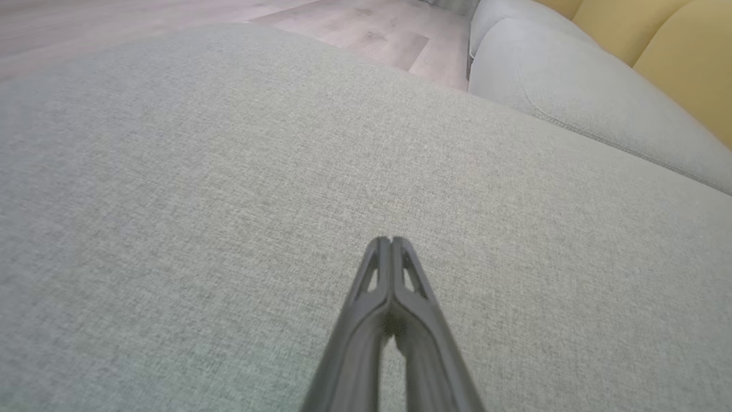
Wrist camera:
Check whether the distance from the camera to the spot at (611, 161) is below 60 cm. Answer yes or no.
Answer: Yes
Measure the straight-line distance from the spot at (515, 20) to the spot at (116, 229). [cm]
Answer: That's roughly 152.5 cm.
I need to know which of the spot at (594, 221) and the spot at (449, 262) is farther from the camera.
Answer: Probably the spot at (594, 221).
Which is closest to the camera between the spot at (515, 20) and the spot at (116, 229)?
Answer: The closer one is the spot at (116, 229).
In this picture, how far from the camera is the spot at (511, 34)? [cm]
Answer: Looks like 110.5 cm.
The spot at (511, 34) to the spot at (594, 221), how far? [cm]
Answer: Straight line: 108.7 cm.
The spot at (43, 95) is how far from the camera? [cm]
Answer: I'd estimate 22.1 cm.
